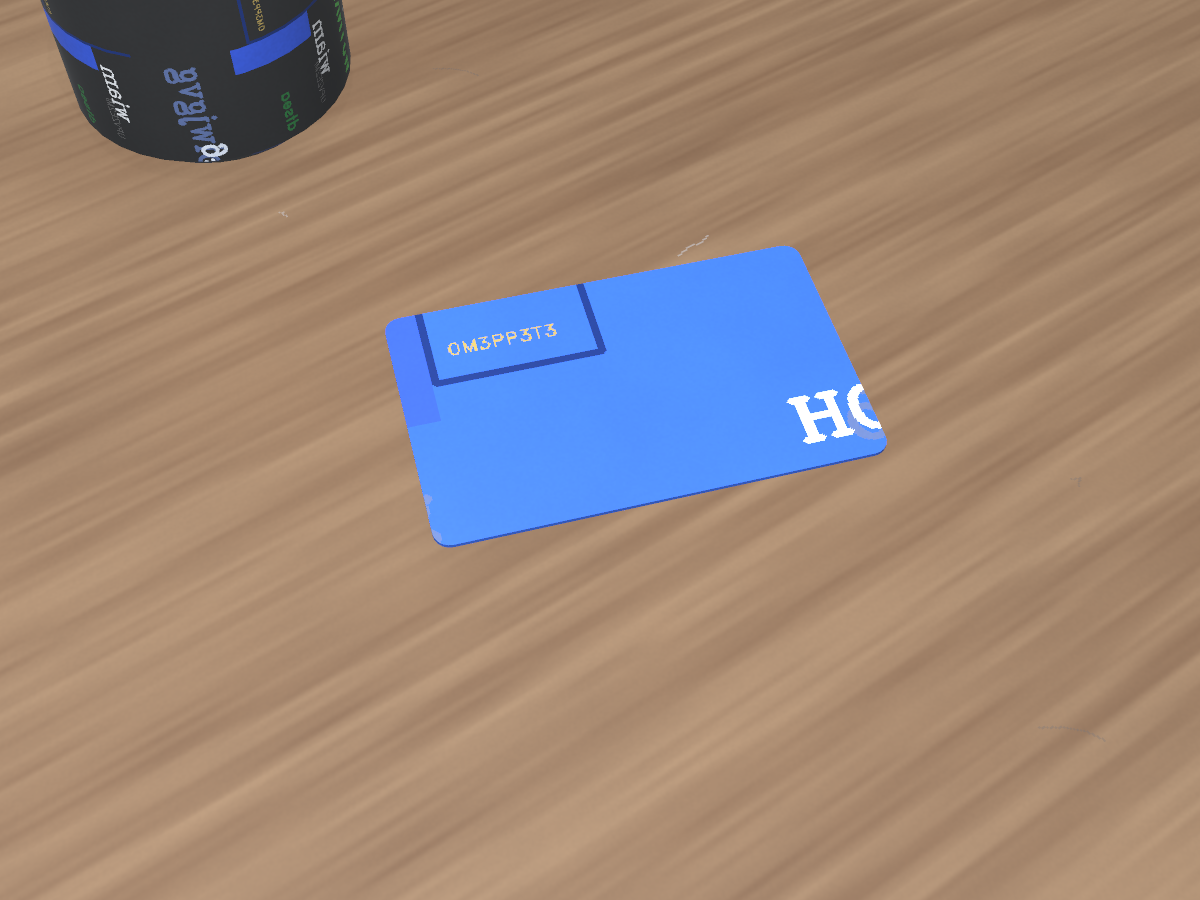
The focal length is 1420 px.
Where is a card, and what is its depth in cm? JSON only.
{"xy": [625, 394], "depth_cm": 27.0}
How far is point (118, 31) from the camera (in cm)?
27.1
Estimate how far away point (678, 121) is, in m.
0.315
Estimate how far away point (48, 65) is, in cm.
32.3
